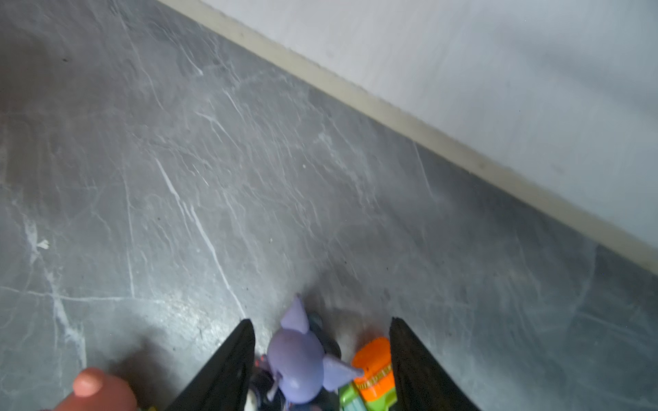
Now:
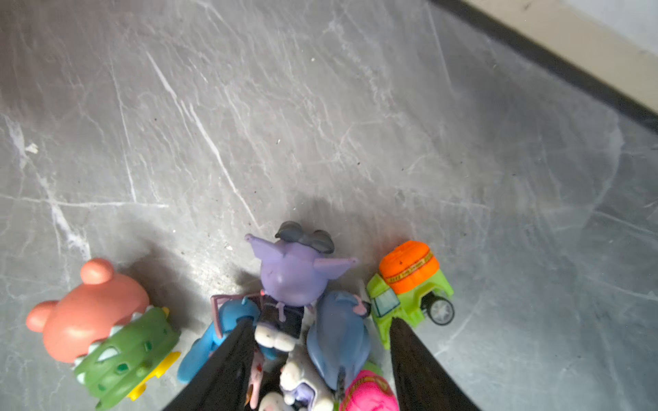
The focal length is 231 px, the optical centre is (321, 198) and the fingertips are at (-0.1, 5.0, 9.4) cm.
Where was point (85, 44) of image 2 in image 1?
[103, 151]
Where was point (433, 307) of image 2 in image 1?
out of view
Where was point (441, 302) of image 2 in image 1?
out of view
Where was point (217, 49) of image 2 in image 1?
[219, 156]
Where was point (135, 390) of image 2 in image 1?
out of view
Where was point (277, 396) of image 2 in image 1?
out of view
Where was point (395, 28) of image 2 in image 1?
[378, 139]
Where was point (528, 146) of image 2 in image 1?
[506, 247]
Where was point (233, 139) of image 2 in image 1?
[229, 238]
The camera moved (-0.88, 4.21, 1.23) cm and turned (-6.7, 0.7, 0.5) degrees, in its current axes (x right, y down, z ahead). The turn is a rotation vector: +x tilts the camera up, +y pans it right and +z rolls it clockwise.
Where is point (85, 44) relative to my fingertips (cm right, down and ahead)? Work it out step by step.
Same point in image 1: (103, 151)
Lens distortion: small
With the camera's turn undone = (103, 151) rotated by (6.7, -0.7, -0.5) degrees = (90, 123)
Shift in y = 123 - 44 = 79 px
Pixels from centre = 123 - 198 = -75 px
Depth = (focal length · move down - pixels from centre · move ahead) / shift = (231 · 4.21 - (-75) · 1.23) / 79 = (972.51 - (-92.25)) / 79 = 1064.76 / 79 = 13.5 cm
Right of the camera ≈ -13.8 cm
Down from the camera ≈ -8.5 cm
Offset = (right, down, depth) - fingertips = (-13.8, -8.5, 13.5) - (-0.1, 5.0, 9.4) = (-13.7, -13.5, 4.1) cm
Between the fingers? no
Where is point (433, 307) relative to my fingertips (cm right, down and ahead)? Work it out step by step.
Same point in image 1: out of view, so can't triangulate
Depth ≈ 11.7 cm
Right of the camera ≈ 5.7 cm
Down from the camera ≈ 5.2 cm
Offset = (right, down, depth) - fingertips = (5.7, 5.2, 11.7) - (-0.1, 5.0, 9.4) = (5.8, 0.2, 2.3) cm
Between the fingers? no
